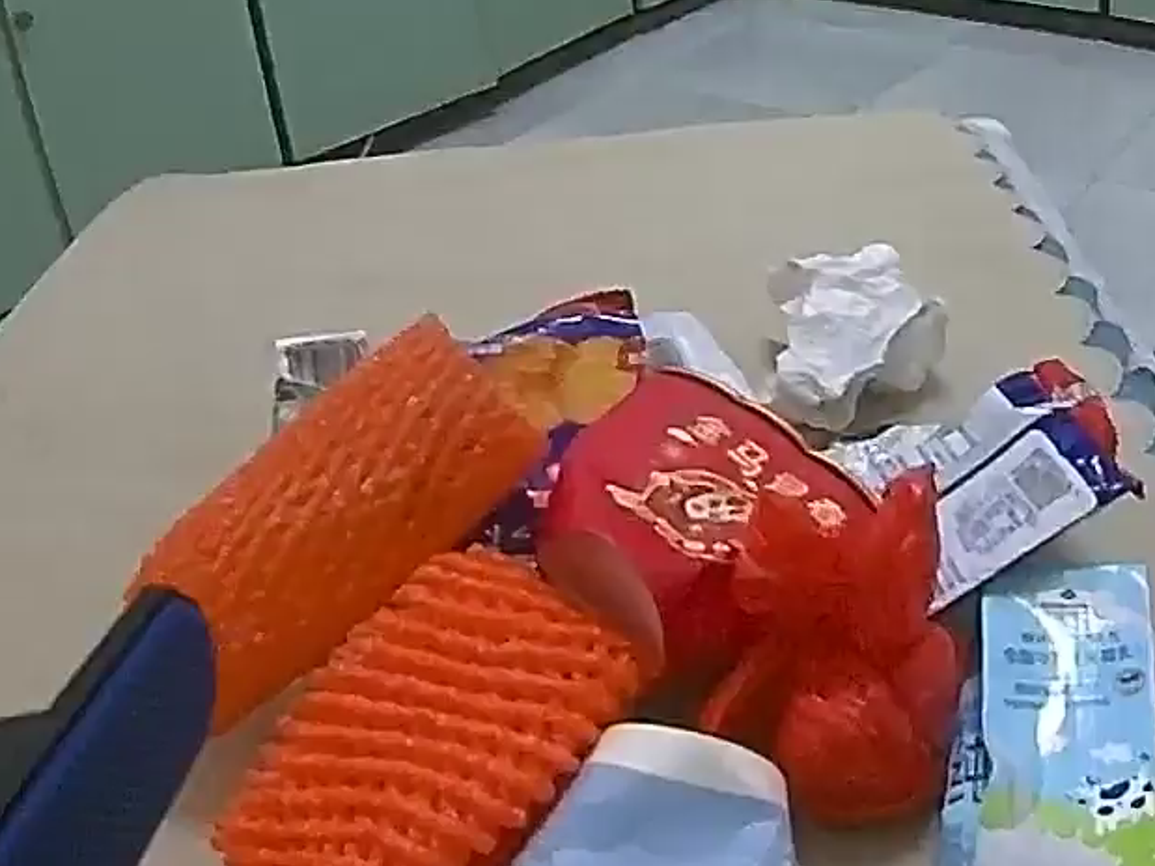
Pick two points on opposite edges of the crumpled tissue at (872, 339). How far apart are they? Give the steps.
Real size ≈ 6.3 cm
Opposite edges: (784, 337), (944, 342)
Apparent size = √((944 - 784)² + (342 - 337)²) = 160 px
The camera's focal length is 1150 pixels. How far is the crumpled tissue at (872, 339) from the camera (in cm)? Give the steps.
Depth = focal length × real size / apparent size = 1150 × 6.3 / 160 = 45.3 cm
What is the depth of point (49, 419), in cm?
47.5
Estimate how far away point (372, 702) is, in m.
0.258
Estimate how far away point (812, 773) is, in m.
0.262
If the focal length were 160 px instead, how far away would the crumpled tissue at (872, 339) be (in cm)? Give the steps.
Depth = focal length × real size / apparent size = 160 × 6.3 / 160 = 6.3 cm
